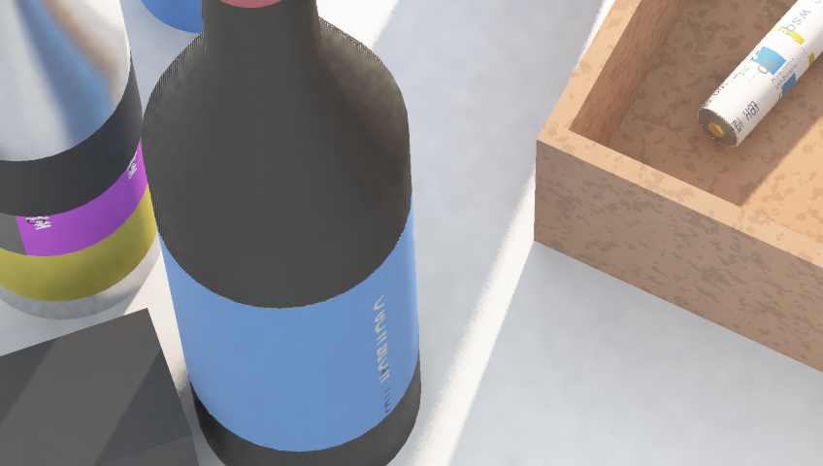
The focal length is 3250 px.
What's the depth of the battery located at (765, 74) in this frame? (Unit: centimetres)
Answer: ~111.1 centimetres
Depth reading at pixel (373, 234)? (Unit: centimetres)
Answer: ~91.8 centimetres
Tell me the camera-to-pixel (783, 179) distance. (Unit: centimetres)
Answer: ~111.4 centimetres
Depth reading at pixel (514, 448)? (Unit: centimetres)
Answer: ~107.6 centimetres
